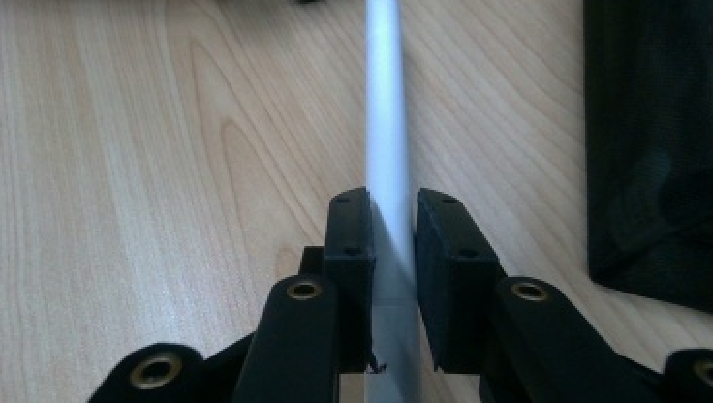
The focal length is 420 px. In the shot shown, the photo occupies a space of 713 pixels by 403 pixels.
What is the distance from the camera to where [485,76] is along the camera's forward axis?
0.563 feet

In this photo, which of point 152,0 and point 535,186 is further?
point 152,0

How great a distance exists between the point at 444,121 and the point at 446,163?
0.02 m

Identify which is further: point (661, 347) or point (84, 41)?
point (84, 41)

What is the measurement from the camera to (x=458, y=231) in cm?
8.3

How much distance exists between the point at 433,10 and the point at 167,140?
0.420 feet

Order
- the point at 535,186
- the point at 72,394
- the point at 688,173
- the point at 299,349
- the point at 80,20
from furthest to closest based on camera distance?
the point at 80,20 > the point at 535,186 > the point at 72,394 > the point at 688,173 > the point at 299,349

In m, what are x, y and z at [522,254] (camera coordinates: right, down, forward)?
(0.053, 0.017, 0.134)

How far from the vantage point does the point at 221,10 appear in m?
0.19

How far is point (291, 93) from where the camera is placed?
16.8 cm

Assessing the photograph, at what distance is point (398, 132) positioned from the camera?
119 millimetres

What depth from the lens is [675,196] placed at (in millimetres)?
92

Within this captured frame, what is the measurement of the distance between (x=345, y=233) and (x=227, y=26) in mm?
147

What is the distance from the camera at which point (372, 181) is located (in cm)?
11.1

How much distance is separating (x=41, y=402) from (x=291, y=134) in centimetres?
11.2

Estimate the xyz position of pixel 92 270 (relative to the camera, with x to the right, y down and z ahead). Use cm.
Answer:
(-8.5, 2.2, 13.3)

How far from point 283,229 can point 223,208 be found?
0.02m

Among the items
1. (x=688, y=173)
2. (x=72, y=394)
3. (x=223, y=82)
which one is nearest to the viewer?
(x=688, y=173)

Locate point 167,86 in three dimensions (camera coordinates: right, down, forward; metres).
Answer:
(-0.077, -0.047, 0.171)

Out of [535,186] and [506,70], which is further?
[506,70]

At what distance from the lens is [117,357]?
12.0 cm

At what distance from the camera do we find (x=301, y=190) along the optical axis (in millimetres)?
146

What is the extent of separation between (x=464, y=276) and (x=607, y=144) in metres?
0.09
